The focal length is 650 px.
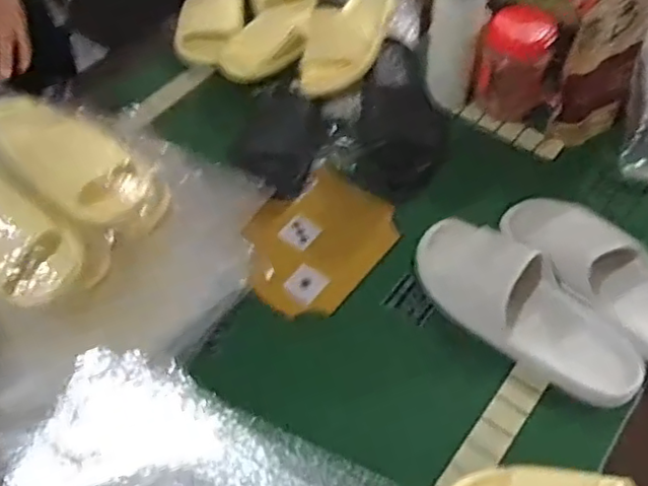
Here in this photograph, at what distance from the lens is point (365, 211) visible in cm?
86.6

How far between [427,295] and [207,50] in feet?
1.740

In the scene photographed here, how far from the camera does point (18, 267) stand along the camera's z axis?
696 millimetres

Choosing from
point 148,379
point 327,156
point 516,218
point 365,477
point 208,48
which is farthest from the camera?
point 208,48

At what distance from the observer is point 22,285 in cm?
69.9

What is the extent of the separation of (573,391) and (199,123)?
618 mm

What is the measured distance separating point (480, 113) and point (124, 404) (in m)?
0.634

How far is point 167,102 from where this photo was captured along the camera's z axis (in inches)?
38.14

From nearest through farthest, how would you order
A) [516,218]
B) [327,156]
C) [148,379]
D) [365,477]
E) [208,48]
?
[365,477], [148,379], [516,218], [327,156], [208,48]

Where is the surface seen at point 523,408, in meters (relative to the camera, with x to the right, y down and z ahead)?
(0.212, 0.175, 0.688)

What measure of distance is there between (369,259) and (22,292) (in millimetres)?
403

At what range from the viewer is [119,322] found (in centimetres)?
75.2

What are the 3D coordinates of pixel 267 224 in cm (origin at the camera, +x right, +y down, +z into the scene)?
(-7.4, -2.4, 85.1)

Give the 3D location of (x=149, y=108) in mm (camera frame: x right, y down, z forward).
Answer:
(-256, -198, 958)

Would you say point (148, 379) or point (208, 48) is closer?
point (148, 379)

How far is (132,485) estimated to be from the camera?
64.0 centimetres

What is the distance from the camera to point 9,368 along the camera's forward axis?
70.2 cm

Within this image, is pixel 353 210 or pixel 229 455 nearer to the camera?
pixel 229 455

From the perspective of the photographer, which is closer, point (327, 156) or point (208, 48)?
point (327, 156)

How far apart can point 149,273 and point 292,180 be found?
0.765 feet

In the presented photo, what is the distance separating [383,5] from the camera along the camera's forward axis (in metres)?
1.010

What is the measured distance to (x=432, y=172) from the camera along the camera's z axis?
2.844 ft

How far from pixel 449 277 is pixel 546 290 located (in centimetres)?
10.8
